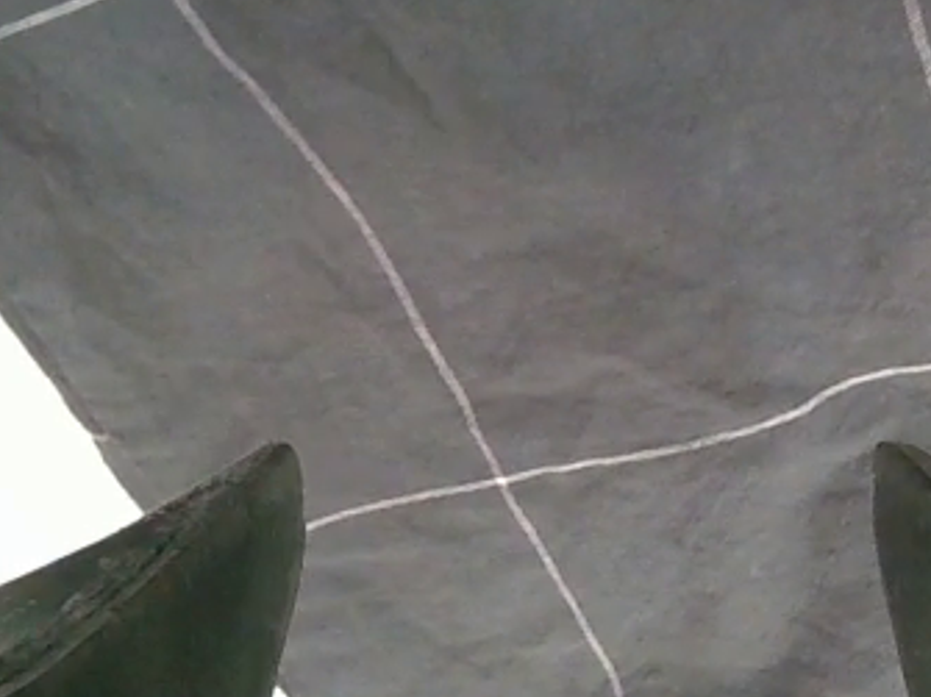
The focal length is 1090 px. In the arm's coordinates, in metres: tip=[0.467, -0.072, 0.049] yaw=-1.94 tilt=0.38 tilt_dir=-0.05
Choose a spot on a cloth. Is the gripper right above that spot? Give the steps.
Cloth: at (657, 90)
Where the gripper would land: (605, 372)
Error right in the image: about 0.007 m
Error up in the image: about 0.046 m
Image right, in the arm's axes = (cos(yaw), sin(yaw)) = (cos(-1.94), sin(-1.94)) = (-0.361, -0.933)
Image up, in the arm's axes = (-sin(yaw), cos(yaw)) = (0.933, -0.361)
Move = error right * image right + error up * image up = 0.007 * (-0.361, -0.933) + 0.046 * (0.933, -0.361) = (0.040, -0.023) m
New position = tip + move = (0.467, -0.072) + (0.040, -0.023) = (0.507, -0.095) m
Length of the move = sqrt(0.040^2 + (-0.023)^2) = 0.046 m
Lined up (within 0.02 m)? 0.046 >= 0.02, so no
